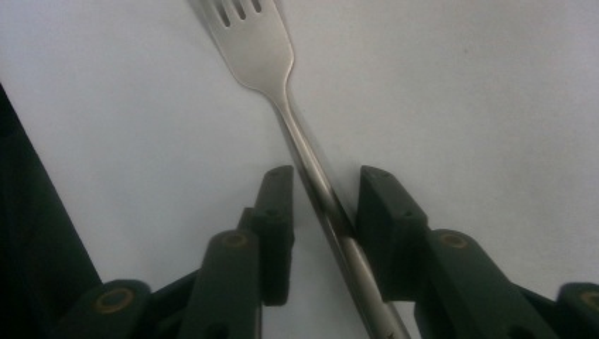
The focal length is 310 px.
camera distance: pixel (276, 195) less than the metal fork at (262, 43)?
Yes
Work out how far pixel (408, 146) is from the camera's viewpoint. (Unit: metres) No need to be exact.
0.11
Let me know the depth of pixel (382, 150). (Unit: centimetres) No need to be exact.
11
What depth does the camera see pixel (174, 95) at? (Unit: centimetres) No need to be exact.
11
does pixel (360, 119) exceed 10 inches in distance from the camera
No
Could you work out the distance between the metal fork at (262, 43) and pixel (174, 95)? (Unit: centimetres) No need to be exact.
4
